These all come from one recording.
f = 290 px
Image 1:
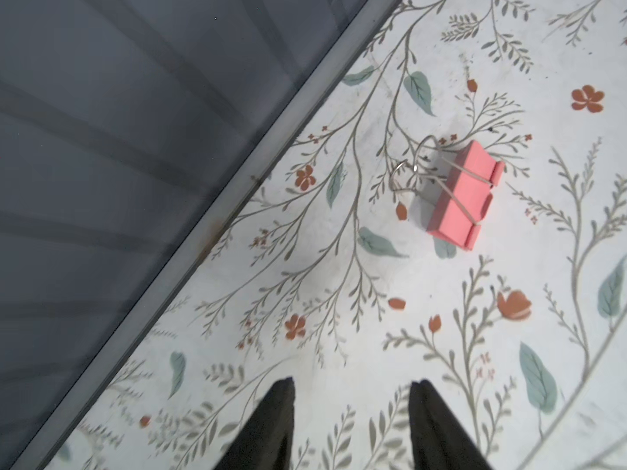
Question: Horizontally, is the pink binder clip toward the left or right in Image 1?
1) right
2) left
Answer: 1

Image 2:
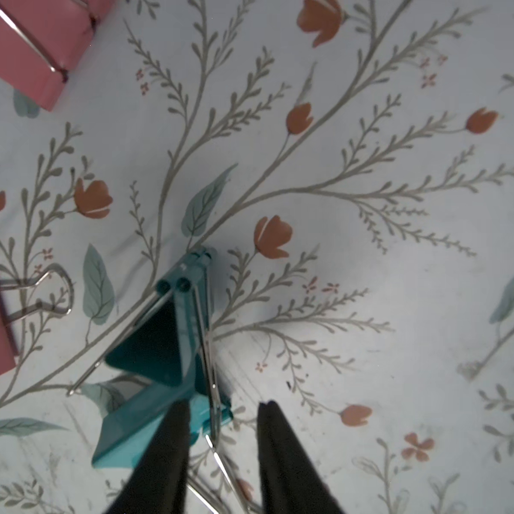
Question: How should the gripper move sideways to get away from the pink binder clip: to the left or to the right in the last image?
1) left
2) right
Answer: 2

